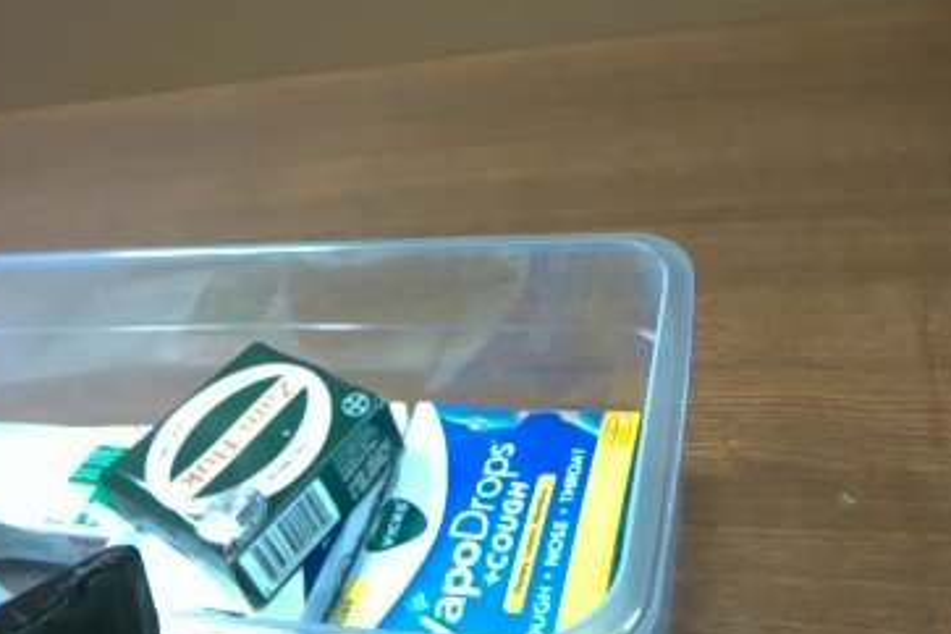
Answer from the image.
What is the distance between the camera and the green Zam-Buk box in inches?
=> 9.5
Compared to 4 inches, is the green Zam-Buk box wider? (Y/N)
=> N
